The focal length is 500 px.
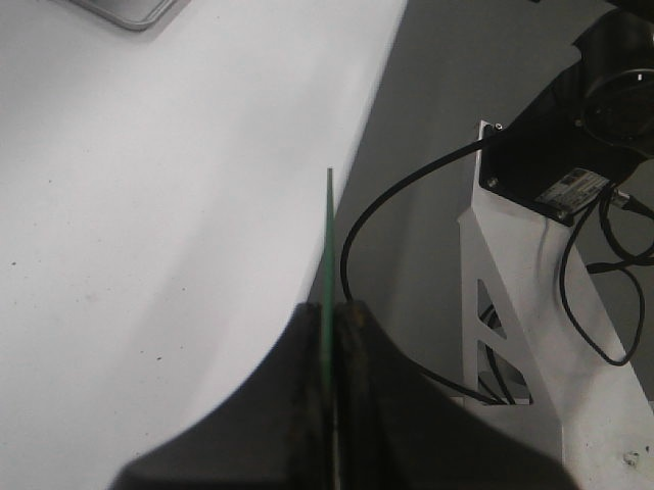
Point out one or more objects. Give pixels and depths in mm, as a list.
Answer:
- board (329,234): 188 mm

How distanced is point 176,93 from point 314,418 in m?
0.331

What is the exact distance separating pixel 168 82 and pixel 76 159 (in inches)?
3.77

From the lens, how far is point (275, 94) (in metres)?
0.402

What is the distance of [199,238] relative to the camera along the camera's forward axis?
0.309m

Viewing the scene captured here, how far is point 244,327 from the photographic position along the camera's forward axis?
29.0 cm

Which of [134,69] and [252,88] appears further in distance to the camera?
[252,88]

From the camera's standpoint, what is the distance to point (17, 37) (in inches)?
13.32

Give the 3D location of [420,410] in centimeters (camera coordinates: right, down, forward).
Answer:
(1.3, 2.7, 7.3)

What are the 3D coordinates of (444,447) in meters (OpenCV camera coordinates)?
(0.014, 0.028, 0.062)

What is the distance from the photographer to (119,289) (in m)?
0.275

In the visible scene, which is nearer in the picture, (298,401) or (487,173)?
(298,401)

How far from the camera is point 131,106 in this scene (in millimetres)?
343

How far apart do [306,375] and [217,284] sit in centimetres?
22.0

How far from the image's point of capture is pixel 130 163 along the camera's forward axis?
31.9 centimetres

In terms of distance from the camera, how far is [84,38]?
1.179ft

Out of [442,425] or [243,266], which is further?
[243,266]

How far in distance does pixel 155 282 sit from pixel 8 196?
0.093 meters
